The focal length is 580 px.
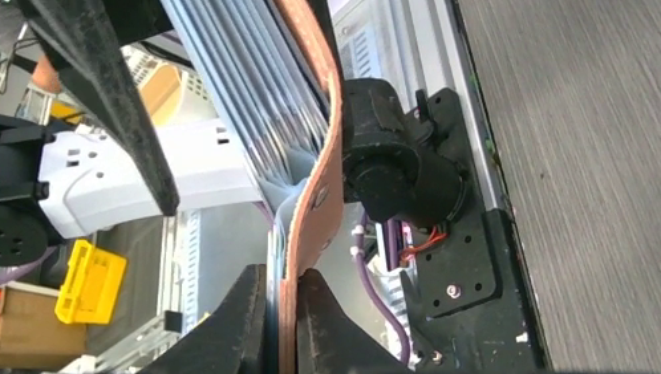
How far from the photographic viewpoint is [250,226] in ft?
2.41

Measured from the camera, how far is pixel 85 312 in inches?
122.43

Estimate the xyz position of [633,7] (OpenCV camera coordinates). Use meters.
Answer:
(0.213, -0.126, 0.421)

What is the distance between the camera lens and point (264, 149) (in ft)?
0.43

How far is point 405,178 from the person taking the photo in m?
0.41

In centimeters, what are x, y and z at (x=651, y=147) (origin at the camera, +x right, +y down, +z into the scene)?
(20.5, -2.5, 38.1)

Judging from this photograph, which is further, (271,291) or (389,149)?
(389,149)

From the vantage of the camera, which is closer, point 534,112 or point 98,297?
point 534,112

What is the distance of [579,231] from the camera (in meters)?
0.40

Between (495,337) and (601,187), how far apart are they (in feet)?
0.42

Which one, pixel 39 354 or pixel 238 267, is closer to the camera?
pixel 238 267

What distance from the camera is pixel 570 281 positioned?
0.39 meters

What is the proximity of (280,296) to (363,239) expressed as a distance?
1.455 feet

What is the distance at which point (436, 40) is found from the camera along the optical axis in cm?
56.6

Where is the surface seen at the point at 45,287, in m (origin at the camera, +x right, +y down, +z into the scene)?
(-1.760, 0.619, 3.409)

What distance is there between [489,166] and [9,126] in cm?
36.7

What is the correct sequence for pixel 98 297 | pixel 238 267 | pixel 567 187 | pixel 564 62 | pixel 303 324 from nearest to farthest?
pixel 303 324
pixel 567 187
pixel 564 62
pixel 238 267
pixel 98 297

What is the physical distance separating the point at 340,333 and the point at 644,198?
1.119 feet

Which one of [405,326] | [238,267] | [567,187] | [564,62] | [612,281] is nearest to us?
[612,281]

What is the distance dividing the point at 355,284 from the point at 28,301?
3320mm

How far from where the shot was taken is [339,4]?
0.71 m

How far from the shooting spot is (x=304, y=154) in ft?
0.43

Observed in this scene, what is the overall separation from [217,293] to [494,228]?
1.383ft
